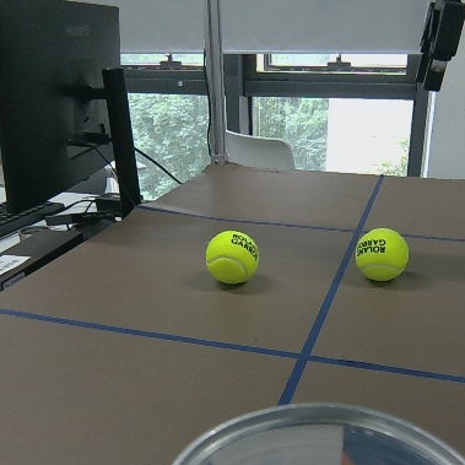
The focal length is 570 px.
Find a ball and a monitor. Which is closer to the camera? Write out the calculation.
Ball: at (231, 254), depth: about 70.8 cm
Monitor: at (59, 84), depth: about 97.2 cm
Compare the depths: 70.8 < 97.2
Closer to the camera: ball
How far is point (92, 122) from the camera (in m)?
1.11
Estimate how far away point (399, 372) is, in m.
0.56
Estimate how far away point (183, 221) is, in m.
0.97
